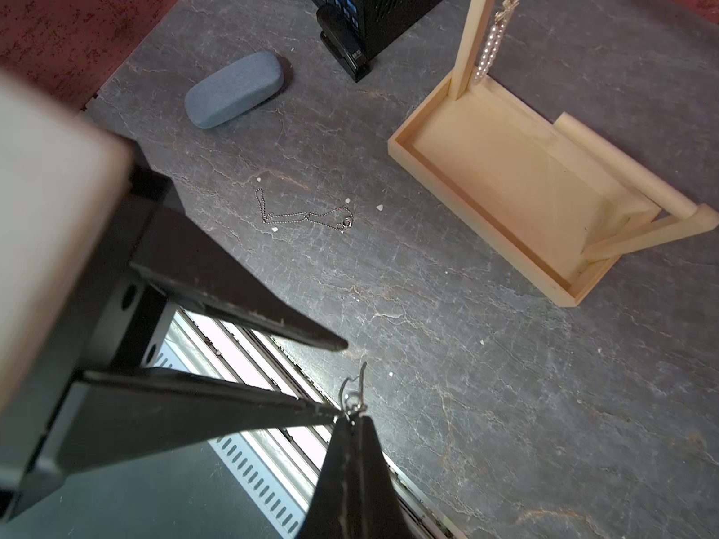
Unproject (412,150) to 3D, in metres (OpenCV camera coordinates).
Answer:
(0.076, -0.162, 0.439)

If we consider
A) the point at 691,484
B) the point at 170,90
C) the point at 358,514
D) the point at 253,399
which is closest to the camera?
the point at 358,514

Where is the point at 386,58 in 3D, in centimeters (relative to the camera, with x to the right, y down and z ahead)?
(4.1, -30.6, 46.5)

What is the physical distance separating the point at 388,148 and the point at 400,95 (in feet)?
0.301

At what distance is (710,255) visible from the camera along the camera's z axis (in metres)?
0.387

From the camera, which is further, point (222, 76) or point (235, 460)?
point (222, 76)

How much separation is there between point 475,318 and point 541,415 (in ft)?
0.435

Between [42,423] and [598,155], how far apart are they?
1.233ft

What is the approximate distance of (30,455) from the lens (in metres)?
0.068

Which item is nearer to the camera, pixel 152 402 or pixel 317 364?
pixel 152 402

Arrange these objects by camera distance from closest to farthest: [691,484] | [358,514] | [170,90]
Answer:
[358,514]
[691,484]
[170,90]

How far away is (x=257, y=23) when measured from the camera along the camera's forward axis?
0.498 metres

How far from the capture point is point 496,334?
0.401 metres

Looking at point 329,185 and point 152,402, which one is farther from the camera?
point 329,185

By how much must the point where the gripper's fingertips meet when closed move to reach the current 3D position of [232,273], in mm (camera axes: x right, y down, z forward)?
(-40, -48, 3)

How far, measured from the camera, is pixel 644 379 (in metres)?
0.378

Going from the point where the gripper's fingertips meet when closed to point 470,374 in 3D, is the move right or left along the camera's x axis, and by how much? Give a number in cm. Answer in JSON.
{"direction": "right", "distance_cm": 14.5}

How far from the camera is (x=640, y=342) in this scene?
38.3cm

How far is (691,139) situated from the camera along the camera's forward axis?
40.5cm

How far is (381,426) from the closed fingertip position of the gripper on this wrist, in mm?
339

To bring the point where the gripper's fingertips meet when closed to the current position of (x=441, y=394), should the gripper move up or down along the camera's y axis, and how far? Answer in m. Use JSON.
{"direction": "down", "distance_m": 0.102}

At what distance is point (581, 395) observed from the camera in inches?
15.07

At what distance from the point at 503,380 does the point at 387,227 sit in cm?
24.1

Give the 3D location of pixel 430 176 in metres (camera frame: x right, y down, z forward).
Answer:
(0.092, -0.114, 0.397)

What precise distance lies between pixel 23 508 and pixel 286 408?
69mm

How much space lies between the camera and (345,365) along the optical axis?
416 millimetres

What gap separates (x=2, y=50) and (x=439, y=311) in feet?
2.463
